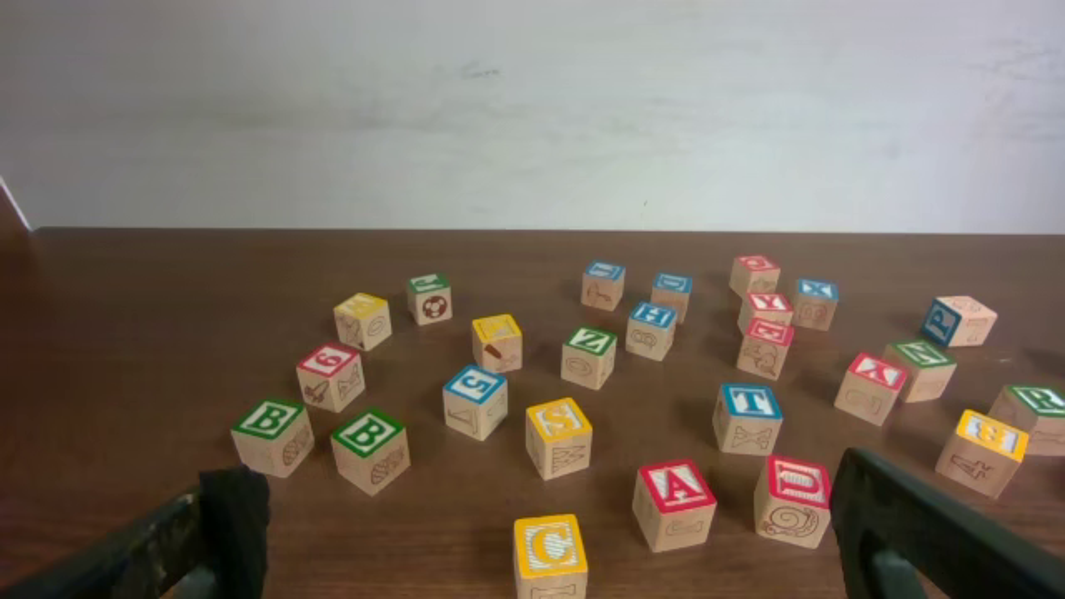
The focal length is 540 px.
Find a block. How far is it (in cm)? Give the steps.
Position in the image: (982, 456)
Opposite edges: (968, 487), (998, 422)
Apparent span = sqrt((998 - 968)**2 + (487 - 422)**2) = 72 px
Physical span ~ 4.1 cm
Distance from the camera = focal length * physical span / apparent span = 540 * 4.1 / 72 = 30.8 cm
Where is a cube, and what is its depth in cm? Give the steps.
Position in the image: (792, 491)
Opposite edges: (783, 542), (803, 463)
Apparent span = sqrt((803 - 783)**2 + (542 - 463)**2) = 81 px
Physical span ~ 4.1 cm
Distance from the camera = focal length * physical span / apparent span = 540 * 4.1 / 81 = 27.3 cm
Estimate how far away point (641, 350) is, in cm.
41.2
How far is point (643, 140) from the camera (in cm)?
57.2
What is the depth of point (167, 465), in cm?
31.4
